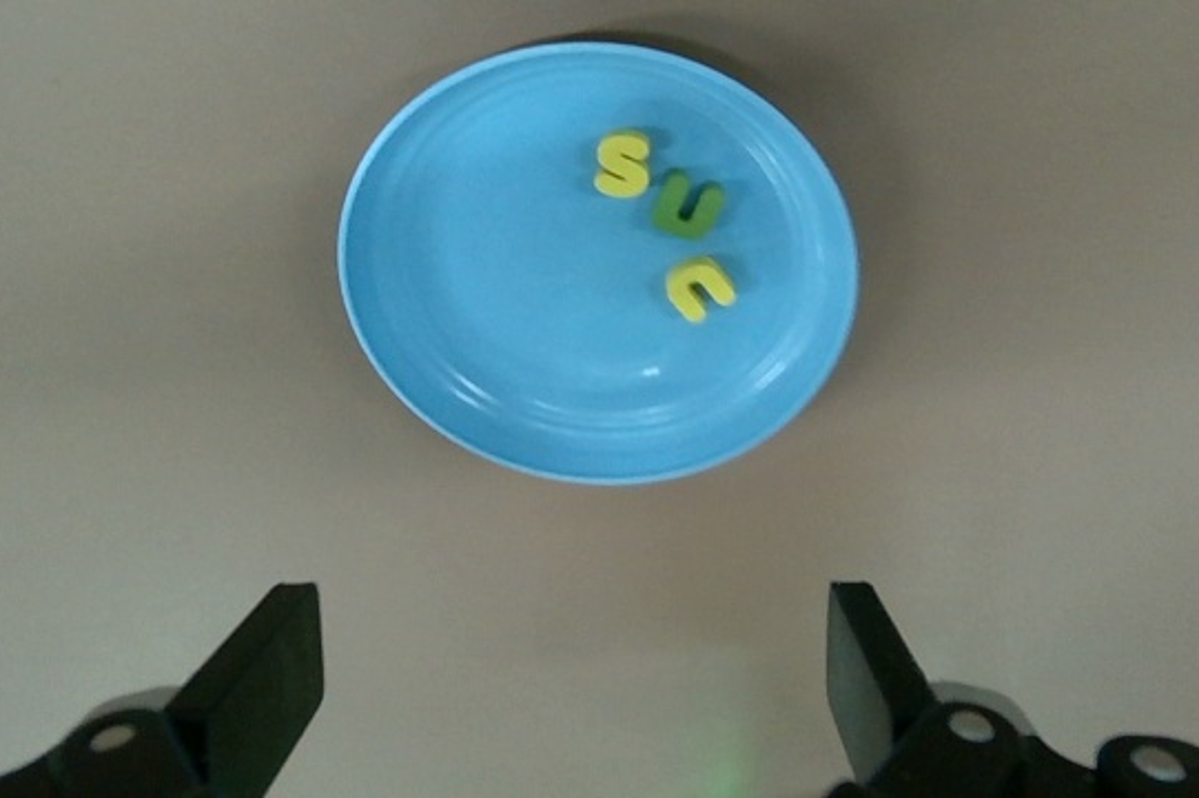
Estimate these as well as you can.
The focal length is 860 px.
how wide the blue plate seen at 508,304 is? I need it in m. Number only.
0.194
Could you estimate how far the blue plate seen at 508,304 is from the camera? I need it in m. Number only.
0.349
